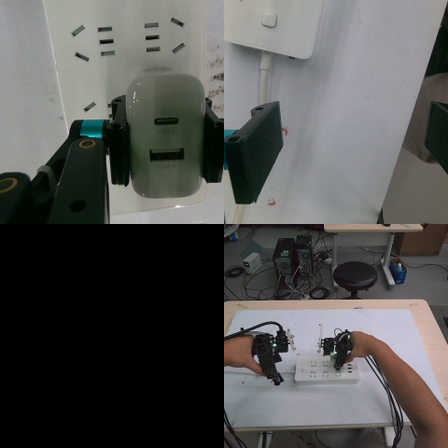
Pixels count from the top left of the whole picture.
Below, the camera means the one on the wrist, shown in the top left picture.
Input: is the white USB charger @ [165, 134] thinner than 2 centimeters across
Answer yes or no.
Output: No.
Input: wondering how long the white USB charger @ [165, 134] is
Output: It's about 5.5 centimeters long.
